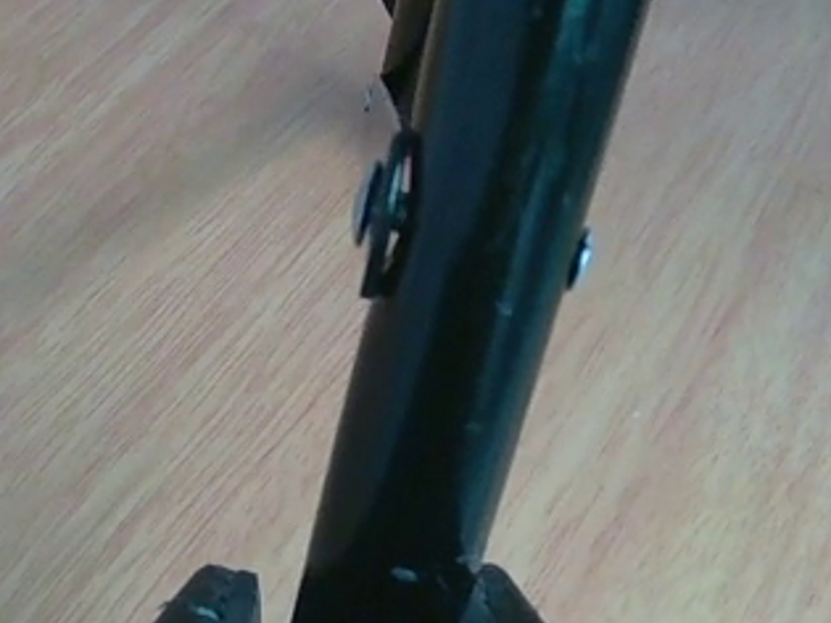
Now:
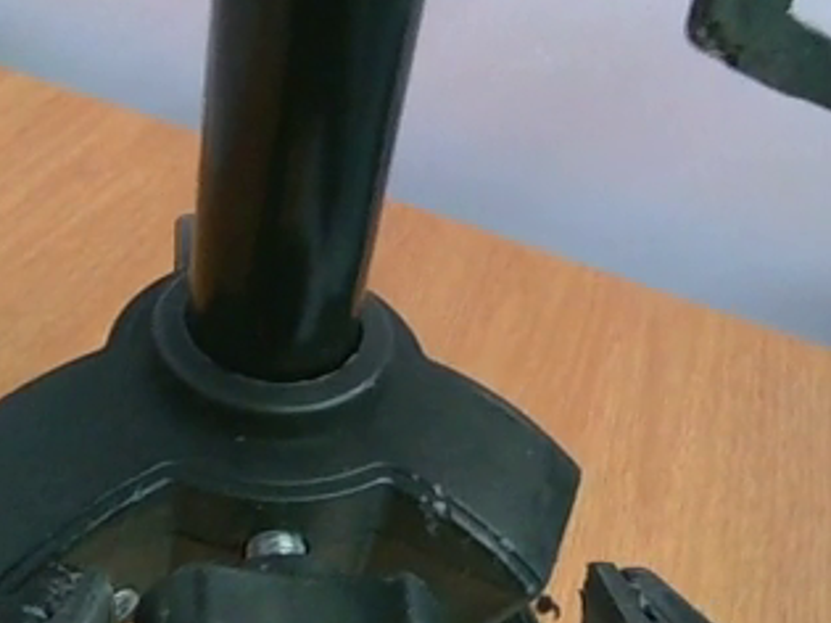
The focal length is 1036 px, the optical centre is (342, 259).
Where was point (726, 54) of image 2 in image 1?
moved
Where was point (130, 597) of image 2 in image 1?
on the gripper
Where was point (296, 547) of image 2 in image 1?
moved
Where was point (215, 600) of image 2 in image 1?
moved
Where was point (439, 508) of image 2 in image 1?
moved
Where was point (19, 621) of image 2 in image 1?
on the gripper
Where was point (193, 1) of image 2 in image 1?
out of view
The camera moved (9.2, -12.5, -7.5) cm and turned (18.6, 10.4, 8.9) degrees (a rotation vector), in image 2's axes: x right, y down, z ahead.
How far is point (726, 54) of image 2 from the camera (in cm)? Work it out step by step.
In image 1: it moved, so can't triangulate
Estimated depth ~ 14.9 cm
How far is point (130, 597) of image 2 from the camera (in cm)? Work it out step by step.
In image 1: it moves with the camera, so can't triangulate
Estimated depth ~ 10.6 cm
